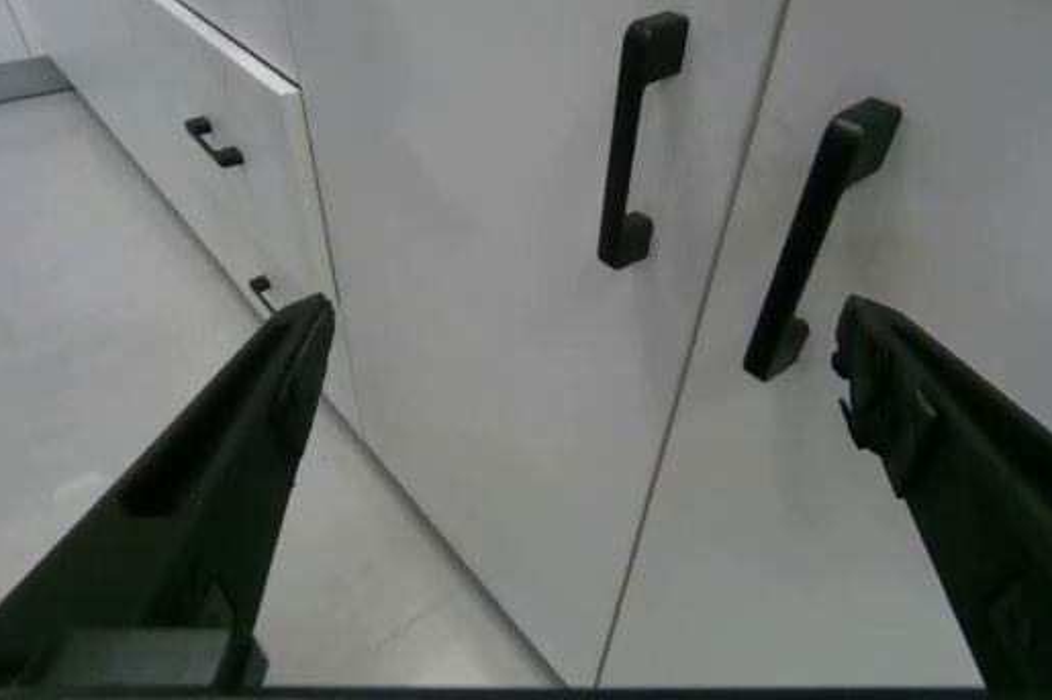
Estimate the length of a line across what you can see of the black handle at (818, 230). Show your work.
Physical size: about 10.0 cm
Opposite edges: (758, 376), (873, 99)
Apparent size = sqrt((873 - 758)^2 + (376 - 99)^2) = 300 px
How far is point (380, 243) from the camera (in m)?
0.528
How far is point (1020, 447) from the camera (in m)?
0.083
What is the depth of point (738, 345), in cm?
27.4
